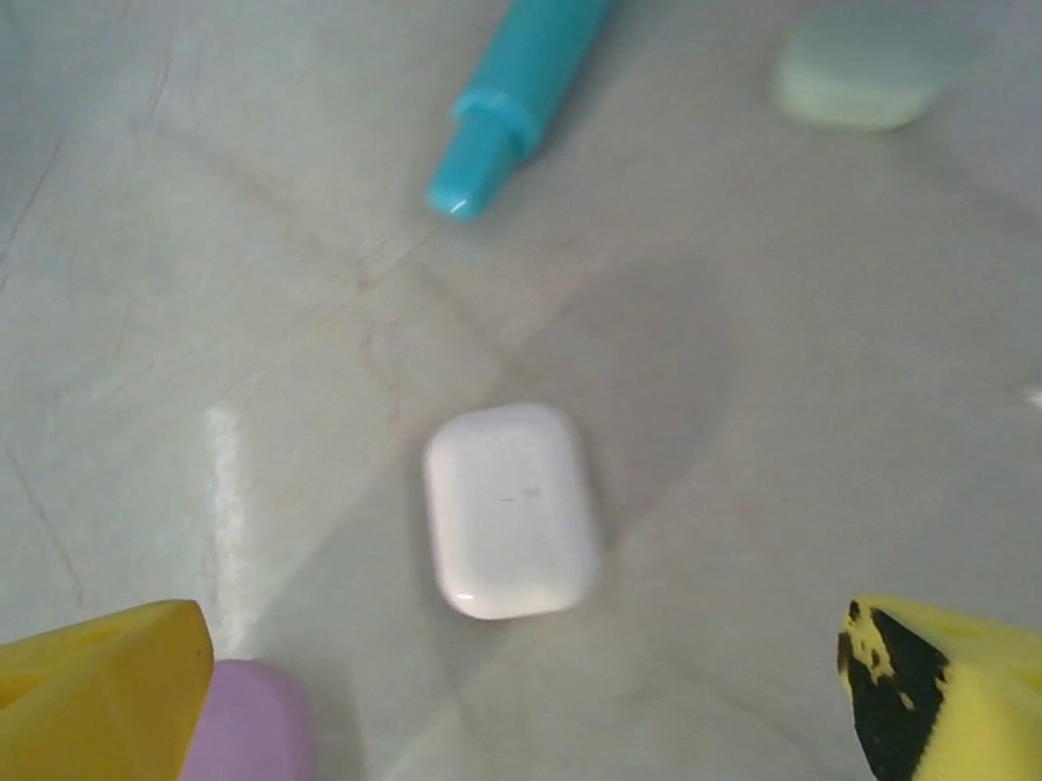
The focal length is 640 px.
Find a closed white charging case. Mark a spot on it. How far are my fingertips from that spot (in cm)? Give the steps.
Where the fingertips would meet: pixel (523, 633), depth ≈ 9.3 cm
Closed white charging case: pixel (508, 510), depth ≈ 18.0 cm
Ahead = object depth - fingertip depth = 18.0 - 9.3 = 8.7 cm
Right of the fingertips ≈ -0.3 cm
Down from the fingertips ≈ -0.2 cm
Distance = √(ahead² + right² + down²) = √(8.7² + (-0.3)² + (-0.2)²) = 8.7 cm
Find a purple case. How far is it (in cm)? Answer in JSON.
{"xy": [246, 728], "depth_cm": 15.8}
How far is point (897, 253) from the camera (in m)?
0.22
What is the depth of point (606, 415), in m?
0.20
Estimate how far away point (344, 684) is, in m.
0.18
